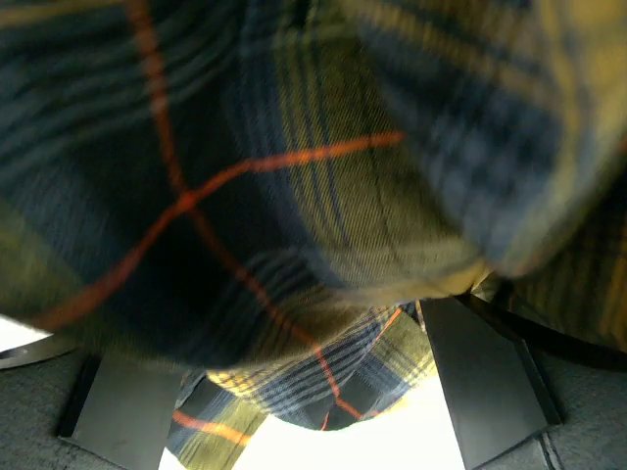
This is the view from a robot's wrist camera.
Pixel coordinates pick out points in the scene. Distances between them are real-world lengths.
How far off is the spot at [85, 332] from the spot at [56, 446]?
2.1 cm

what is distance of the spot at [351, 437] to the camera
21.6 cm

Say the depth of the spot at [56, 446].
7.0 cm

